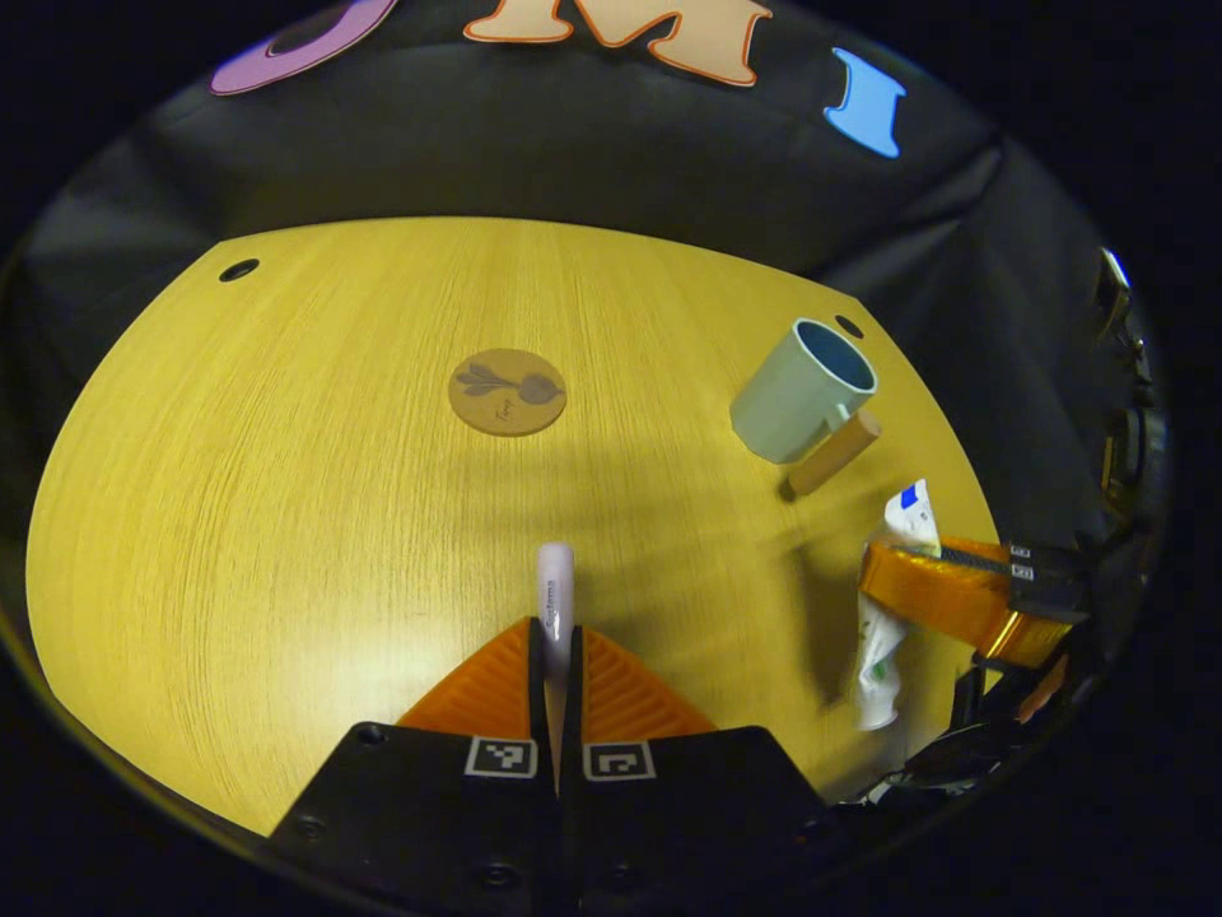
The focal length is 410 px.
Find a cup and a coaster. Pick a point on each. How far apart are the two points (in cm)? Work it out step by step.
Cup: pixel (814, 380), depth ≈ 21.8 cm
Coaster: pixel (508, 396), depth ≈ 28.3 cm
Gap across the image ≈ 19.8 cm
Depth gap = 28.3 − 21.8 = 6.5 cm
Total distance = √(gap across the image² + depth gap²) = √(19.8² + 6.5²) = 20.8 cm
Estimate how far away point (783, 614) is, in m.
0.230
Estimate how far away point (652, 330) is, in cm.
37.1
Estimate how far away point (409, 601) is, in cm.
19.4
